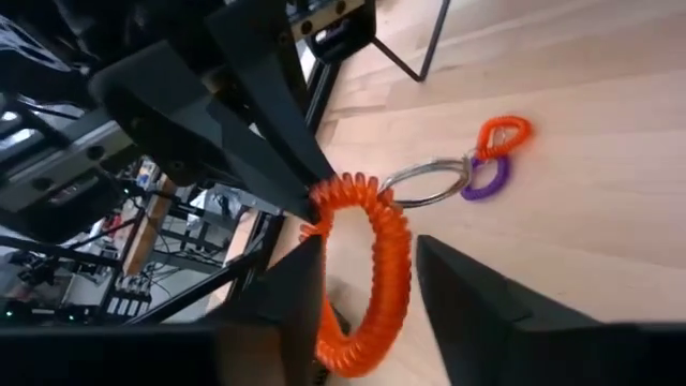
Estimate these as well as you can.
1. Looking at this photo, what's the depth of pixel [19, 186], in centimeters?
12.6 centimeters
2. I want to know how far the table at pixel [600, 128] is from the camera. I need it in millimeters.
272 millimeters
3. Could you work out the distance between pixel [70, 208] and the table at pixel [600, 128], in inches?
13.6 inches
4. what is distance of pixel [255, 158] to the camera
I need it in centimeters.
12.2 centimeters
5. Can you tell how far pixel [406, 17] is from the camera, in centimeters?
53.5 centimeters
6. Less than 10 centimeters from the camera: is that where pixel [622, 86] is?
No
